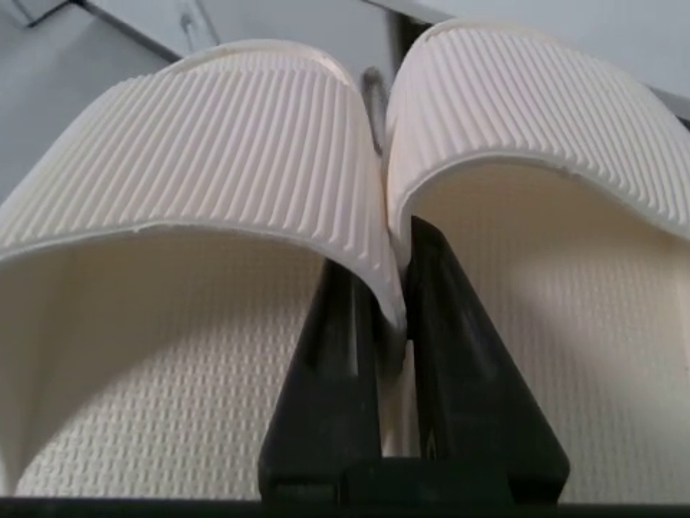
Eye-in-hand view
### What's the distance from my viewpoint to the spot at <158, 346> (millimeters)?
194 mm, roughly.

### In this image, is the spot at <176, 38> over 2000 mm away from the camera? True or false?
False.

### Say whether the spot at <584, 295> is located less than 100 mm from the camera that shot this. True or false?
False.

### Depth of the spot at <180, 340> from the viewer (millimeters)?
The depth is 196 mm.

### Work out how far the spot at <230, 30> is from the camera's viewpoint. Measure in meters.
I'd estimate 0.86 m.

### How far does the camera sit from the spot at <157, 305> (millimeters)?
That's 197 mm.

